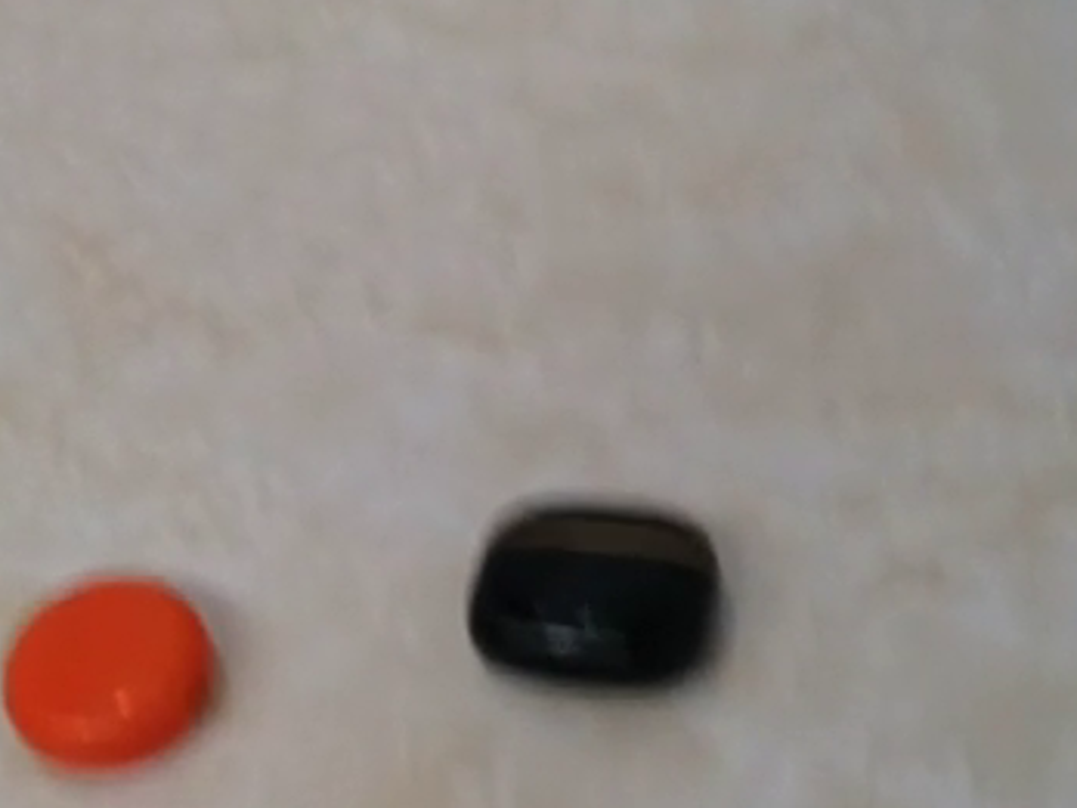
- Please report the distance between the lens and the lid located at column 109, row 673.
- Roughly 0.346m from the viewpoint.
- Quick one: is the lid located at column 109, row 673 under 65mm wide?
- Yes.
